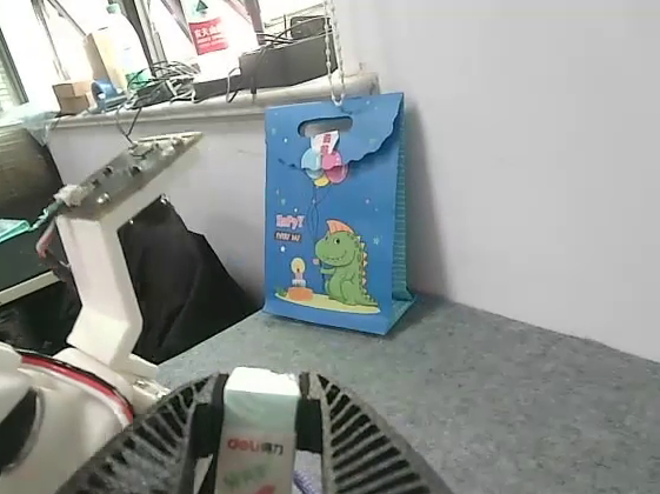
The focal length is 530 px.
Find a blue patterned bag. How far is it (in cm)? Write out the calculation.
Position in the image: (334, 179)
Edges: (338, 107), (338, 326)
Apparent span = 326 − 107 = 219 px
Real span ≈ 25.0 cm
Depth = focal length × real span / apparent span = 530 × 25.0 / 219 = 60.5 cm
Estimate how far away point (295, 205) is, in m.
0.657
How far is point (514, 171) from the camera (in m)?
0.502
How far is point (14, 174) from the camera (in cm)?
200.9
